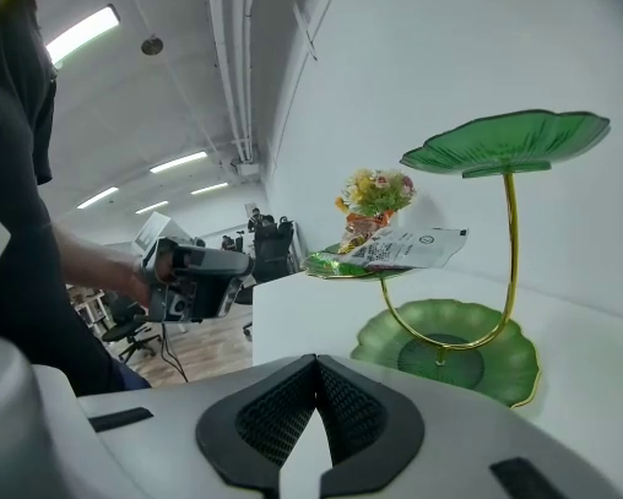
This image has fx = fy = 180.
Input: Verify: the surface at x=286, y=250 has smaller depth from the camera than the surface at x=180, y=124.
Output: yep
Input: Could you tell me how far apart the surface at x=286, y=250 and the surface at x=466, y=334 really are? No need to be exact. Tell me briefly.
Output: The distance separating the surface at x=286, y=250 and the surface at x=466, y=334 is roughly 6 ft.
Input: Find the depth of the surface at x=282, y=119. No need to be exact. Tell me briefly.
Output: The range from the camera to the surface at x=282, y=119 is 6 ft.
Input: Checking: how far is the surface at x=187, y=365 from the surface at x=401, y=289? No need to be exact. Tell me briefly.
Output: Taking depth into account, the surface at x=187, y=365 and the surface at x=401, y=289 are 6 ft apart.
